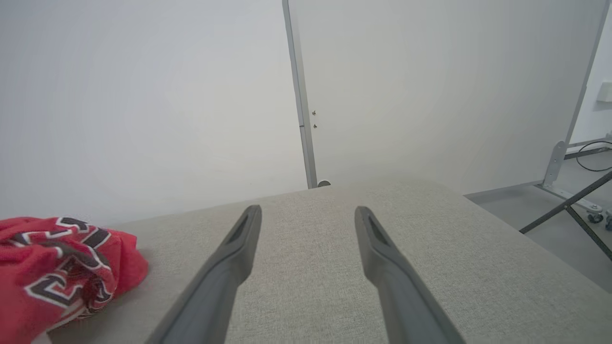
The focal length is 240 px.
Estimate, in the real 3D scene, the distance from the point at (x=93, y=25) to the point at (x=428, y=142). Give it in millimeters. My estimate is 915 mm.
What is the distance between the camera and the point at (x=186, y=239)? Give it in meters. Approximately 0.350 m.
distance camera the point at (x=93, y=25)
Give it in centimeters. 46.9 cm from the camera.
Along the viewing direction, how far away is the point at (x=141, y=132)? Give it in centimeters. Roughly 57.1 cm.
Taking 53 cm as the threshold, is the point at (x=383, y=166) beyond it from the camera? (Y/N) Y
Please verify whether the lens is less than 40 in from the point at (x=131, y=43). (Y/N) Y
